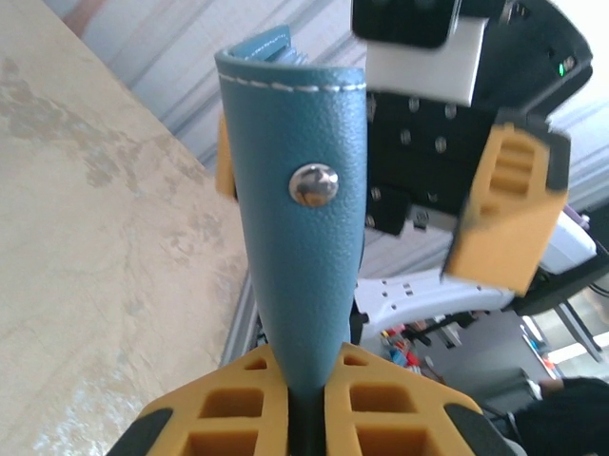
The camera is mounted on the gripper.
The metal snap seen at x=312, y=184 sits 0.054 m from the camera.
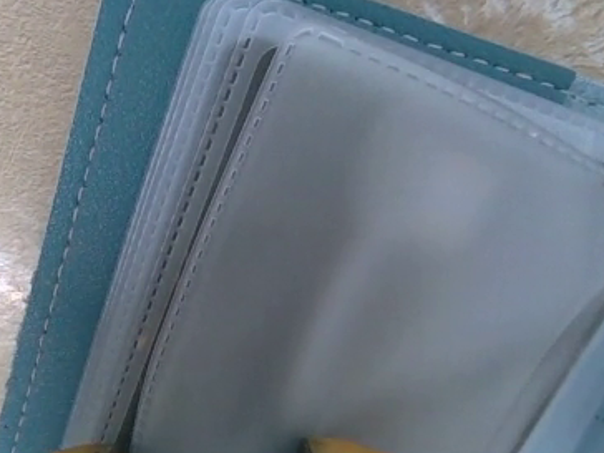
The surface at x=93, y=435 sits 0.093 m from the camera.
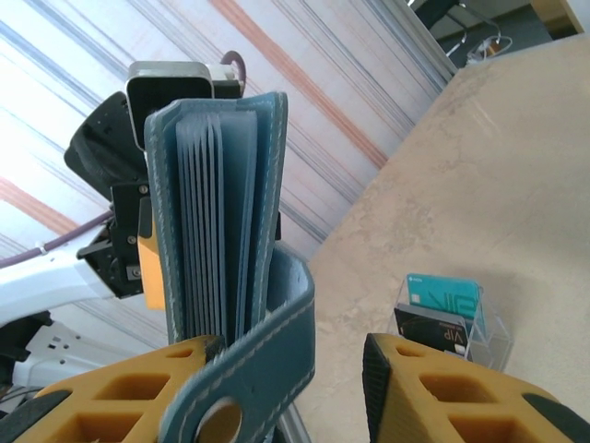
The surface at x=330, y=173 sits 0.821 m from the camera.
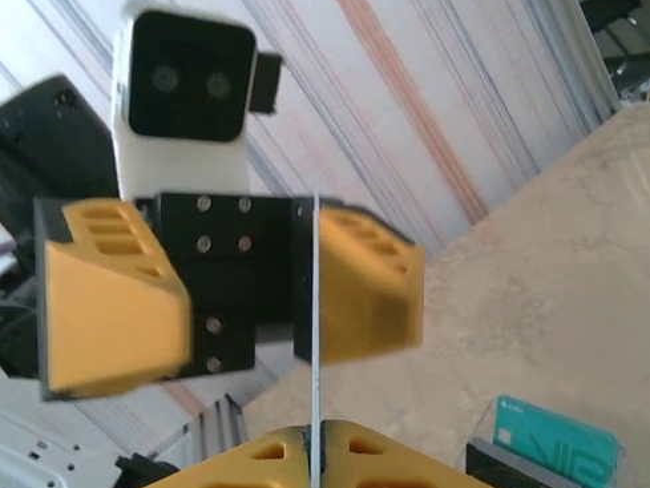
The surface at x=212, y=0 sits 0.659 m from the camera.
